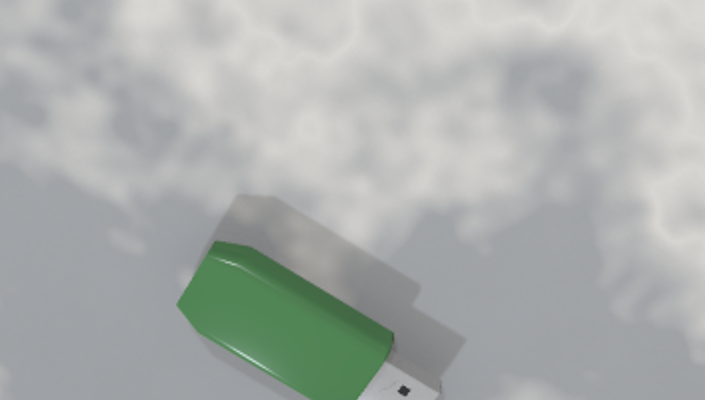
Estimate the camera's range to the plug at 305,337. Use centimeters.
21.7cm from the camera.
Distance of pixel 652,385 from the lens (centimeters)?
The depth is 21.9cm.
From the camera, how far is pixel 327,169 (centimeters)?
21.2cm from the camera.
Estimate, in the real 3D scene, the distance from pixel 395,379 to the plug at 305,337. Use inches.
0.7in or so.
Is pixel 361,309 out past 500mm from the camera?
no
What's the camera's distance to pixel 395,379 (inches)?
8.6in.
